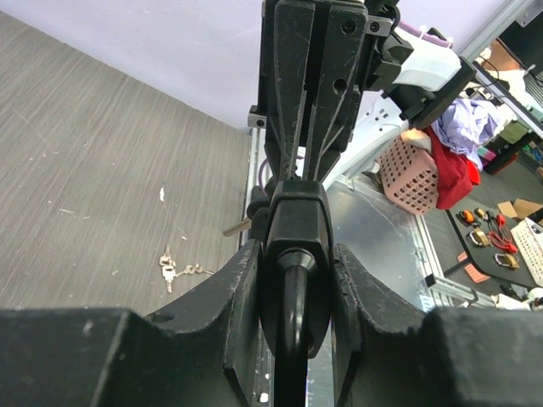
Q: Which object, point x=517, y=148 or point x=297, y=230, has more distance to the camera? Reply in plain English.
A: Point x=517, y=148.
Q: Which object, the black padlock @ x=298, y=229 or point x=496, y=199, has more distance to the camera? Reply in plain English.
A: Point x=496, y=199.
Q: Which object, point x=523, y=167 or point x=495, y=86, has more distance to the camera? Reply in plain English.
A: Point x=523, y=167.
